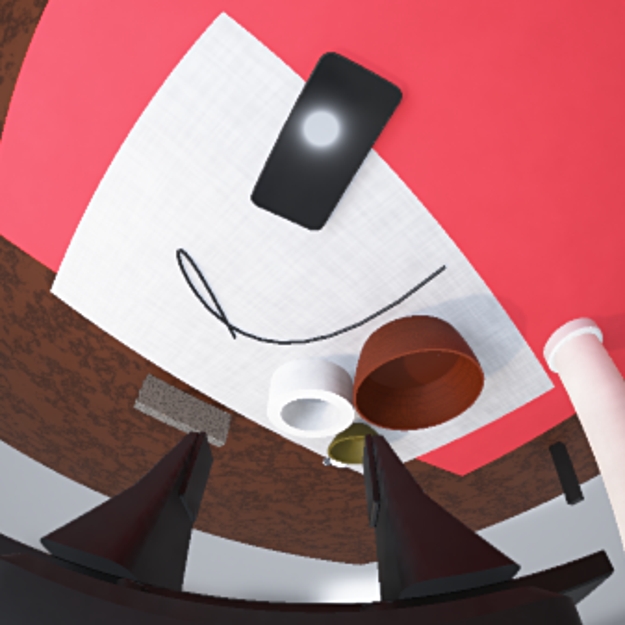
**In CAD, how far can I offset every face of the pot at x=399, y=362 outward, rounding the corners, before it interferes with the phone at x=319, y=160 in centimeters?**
13cm

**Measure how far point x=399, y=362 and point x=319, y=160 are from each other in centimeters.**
26cm

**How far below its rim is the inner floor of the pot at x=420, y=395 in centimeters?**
6cm

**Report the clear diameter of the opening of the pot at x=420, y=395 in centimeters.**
14cm

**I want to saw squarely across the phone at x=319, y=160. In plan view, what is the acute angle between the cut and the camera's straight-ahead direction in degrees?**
63 degrees

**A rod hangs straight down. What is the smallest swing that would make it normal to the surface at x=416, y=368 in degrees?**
0 degrees

